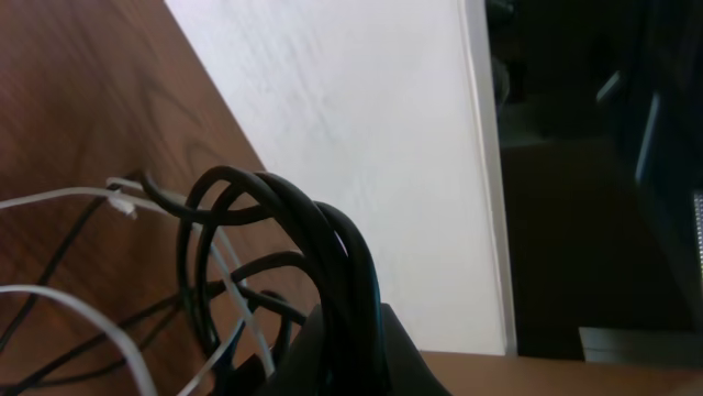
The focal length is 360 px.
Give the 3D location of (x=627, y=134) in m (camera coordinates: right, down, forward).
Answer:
(0.983, -0.229, 1.269)

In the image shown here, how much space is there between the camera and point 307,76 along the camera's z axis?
0.485 m

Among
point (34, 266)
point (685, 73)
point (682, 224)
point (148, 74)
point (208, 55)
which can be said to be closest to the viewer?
point (34, 266)

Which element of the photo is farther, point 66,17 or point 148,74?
point 148,74

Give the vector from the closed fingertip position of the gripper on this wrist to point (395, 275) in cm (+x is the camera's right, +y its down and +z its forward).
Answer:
(9.0, 13.0, 66.7)

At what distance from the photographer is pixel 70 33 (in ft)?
1.144

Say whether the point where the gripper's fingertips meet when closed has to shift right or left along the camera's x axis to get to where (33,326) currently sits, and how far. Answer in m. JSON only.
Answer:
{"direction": "left", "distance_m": 0.276}

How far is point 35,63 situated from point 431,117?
0.425 metres

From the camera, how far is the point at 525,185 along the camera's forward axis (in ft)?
4.404

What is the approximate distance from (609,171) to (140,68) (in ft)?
4.685

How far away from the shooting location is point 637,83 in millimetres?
1287

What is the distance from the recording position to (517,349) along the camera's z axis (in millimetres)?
908

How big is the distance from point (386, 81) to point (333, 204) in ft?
0.850

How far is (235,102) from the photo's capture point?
1.775ft

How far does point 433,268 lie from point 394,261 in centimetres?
7.8

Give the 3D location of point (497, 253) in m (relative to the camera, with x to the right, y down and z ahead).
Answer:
(0.261, 0.100, 0.650)

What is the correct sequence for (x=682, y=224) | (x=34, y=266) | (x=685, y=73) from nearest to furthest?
(x=34, y=266), (x=682, y=224), (x=685, y=73)

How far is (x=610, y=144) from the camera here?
1291mm

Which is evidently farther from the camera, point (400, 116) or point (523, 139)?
point (523, 139)

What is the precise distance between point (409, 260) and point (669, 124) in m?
1.171

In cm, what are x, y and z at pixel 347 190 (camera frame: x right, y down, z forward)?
(-1.1, -1.3, 61.9)

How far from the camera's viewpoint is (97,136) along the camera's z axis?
0.365 meters

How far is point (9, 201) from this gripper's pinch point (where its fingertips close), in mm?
353

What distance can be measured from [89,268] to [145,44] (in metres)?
0.264

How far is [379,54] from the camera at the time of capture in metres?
0.439

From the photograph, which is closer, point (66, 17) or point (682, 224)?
point (66, 17)

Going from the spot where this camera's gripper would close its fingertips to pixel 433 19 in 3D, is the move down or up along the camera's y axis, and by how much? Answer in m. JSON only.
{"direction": "up", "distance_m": 0.234}
